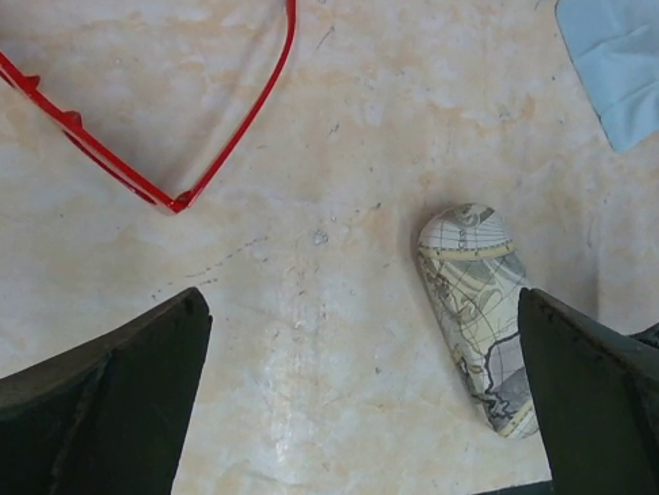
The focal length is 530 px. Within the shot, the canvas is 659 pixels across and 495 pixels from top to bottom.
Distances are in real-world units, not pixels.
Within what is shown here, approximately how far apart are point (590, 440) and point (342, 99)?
10.16 inches

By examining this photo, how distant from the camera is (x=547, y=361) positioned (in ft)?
0.401

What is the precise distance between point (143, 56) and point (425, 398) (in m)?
0.260

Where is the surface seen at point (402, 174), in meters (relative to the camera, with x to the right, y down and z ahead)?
(0.047, -0.047, 0.337)

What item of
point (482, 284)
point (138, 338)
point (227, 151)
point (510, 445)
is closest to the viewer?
point (138, 338)

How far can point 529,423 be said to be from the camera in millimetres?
336

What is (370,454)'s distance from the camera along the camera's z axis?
1.065 feet

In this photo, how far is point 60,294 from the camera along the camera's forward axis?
256 mm

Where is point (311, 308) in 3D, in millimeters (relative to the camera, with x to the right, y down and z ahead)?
(-10, 35, 309)

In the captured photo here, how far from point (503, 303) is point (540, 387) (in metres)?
0.203

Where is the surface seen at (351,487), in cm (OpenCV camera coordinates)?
(1.4, 14.3, 31.9)

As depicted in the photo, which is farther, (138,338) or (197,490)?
(197,490)

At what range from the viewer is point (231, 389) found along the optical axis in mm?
290

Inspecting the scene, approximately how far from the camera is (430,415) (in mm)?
343

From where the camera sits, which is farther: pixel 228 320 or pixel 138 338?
pixel 228 320

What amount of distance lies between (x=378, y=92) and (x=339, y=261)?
0.359 feet

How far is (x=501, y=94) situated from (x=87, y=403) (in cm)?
35.6

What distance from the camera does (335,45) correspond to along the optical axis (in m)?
0.318

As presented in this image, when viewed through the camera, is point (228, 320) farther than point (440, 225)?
No

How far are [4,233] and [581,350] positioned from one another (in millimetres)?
246

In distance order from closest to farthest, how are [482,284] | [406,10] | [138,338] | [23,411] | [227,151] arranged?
[23,411], [138,338], [227,151], [482,284], [406,10]

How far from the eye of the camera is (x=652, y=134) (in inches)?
17.61

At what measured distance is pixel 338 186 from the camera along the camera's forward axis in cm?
31.8
